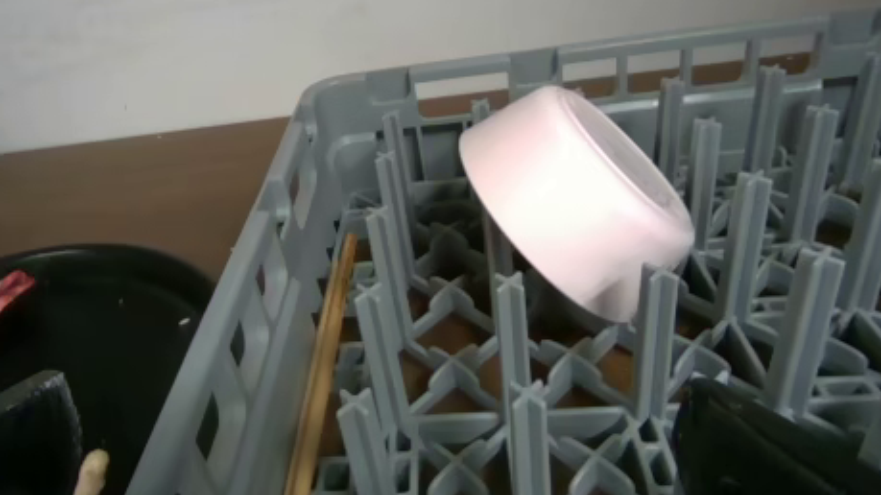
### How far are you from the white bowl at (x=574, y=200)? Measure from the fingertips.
about 7.2 inches

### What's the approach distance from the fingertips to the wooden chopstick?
about 6.2 inches

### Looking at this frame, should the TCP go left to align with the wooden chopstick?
yes

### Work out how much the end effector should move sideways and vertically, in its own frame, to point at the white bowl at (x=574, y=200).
right by 3.3 inches, then down by 1.7 inches

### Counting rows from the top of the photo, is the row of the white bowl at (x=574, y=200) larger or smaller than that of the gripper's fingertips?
smaller

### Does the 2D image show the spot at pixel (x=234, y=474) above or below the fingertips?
below

